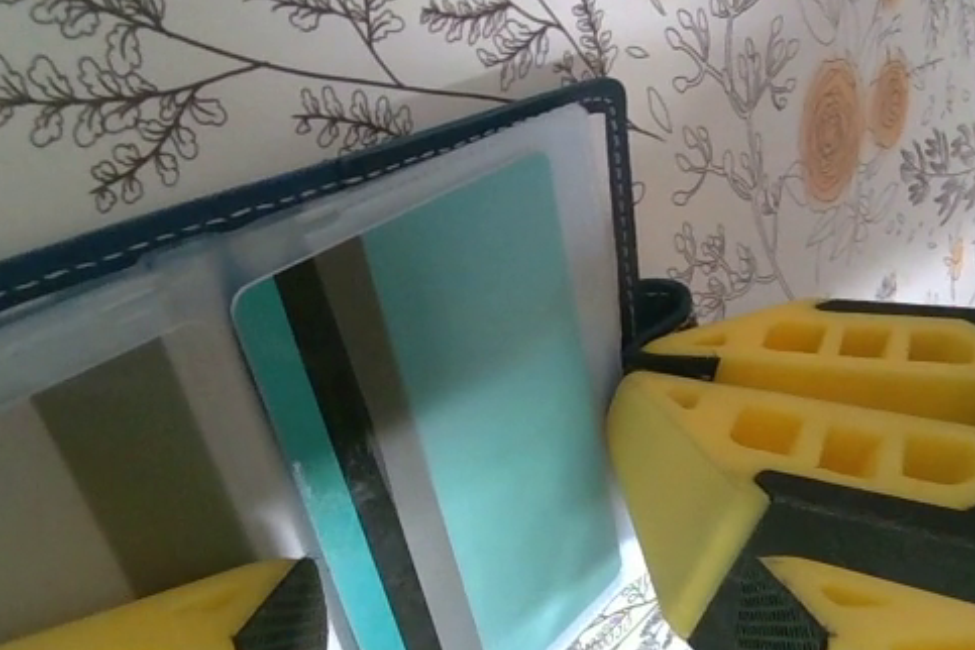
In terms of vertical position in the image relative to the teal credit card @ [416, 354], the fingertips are further down.
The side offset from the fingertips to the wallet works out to 2 centimetres left.
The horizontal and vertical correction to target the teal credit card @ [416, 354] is 2 centimetres left and 2 centimetres up.
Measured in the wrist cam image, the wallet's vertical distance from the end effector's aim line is 2 centimetres up.
